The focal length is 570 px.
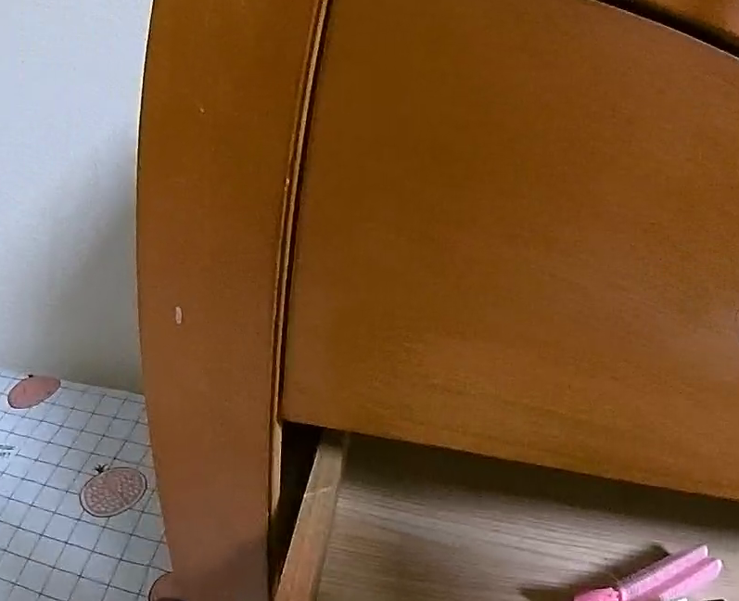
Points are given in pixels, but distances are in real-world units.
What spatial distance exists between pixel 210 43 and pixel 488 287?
102mm

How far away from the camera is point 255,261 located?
0.159 m

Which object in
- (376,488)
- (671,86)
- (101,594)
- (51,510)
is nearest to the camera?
(671,86)

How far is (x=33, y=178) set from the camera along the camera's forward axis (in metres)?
0.554

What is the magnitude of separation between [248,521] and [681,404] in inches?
6.34

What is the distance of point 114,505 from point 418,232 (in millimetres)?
449

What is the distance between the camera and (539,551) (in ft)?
0.875

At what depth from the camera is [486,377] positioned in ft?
0.560

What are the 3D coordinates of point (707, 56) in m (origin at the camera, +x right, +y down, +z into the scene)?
(0.084, -0.070, 0.122)

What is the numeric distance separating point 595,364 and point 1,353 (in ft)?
2.429

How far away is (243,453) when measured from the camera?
187 millimetres

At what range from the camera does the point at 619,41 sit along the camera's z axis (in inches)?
4.93

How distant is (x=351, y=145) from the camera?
0.485 feet

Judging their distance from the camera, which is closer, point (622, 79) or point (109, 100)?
point (622, 79)

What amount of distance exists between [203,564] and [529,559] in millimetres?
164

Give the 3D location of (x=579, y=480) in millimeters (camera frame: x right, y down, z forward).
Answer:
(129, 108, 319)

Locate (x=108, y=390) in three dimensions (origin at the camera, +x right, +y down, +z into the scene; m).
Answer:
(-0.313, 0.091, 0.626)

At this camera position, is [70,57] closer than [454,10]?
No

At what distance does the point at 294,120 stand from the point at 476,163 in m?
0.048

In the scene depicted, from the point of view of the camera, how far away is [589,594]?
218 mm

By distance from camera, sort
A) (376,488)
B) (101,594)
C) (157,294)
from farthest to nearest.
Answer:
(101,594), (376,488), (157,294)

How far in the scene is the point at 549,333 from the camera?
0.532ft
